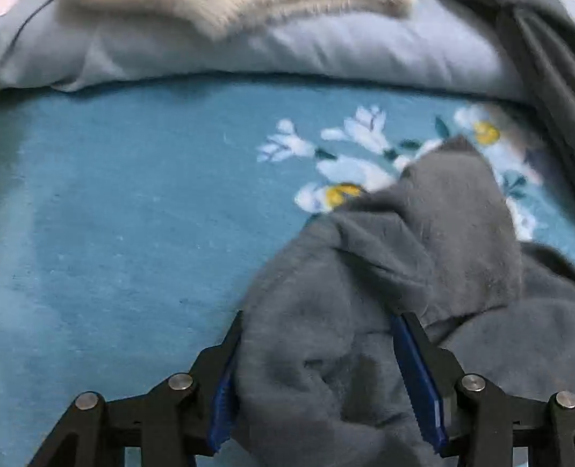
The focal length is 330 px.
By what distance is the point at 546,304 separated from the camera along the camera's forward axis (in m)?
0.136

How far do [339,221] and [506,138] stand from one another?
19.0cm

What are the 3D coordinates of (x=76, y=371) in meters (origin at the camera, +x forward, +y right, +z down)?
(0.141, -0.116, 0.073)

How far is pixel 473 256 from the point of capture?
139 mm

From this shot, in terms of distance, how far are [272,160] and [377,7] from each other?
144 millimetres

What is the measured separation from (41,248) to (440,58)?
0.310m

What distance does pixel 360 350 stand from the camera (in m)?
0.127

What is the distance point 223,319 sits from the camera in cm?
15.8

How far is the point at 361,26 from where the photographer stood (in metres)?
0.197

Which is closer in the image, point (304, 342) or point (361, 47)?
point (304, 342)

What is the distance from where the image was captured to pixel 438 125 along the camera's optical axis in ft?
0.697

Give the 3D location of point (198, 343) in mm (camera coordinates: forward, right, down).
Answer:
(153, -45, 54)

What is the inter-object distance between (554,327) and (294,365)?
0.145 metres

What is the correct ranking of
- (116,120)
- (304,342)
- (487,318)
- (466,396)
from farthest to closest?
(116,120), (487,318), (304,342), (466,396)

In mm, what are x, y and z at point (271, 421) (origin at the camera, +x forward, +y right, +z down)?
(87, -6, 56)

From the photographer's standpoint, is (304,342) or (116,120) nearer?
(304,342)

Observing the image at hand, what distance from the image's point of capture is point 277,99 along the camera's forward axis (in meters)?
0.207

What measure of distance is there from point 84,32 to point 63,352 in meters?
0.203

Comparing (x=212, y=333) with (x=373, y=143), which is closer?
(x=212, y=333)

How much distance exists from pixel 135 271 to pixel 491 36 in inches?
12.49

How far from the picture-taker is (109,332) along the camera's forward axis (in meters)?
0.150

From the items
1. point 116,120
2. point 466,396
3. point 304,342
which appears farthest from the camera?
point 116,120

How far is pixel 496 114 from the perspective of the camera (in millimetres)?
224
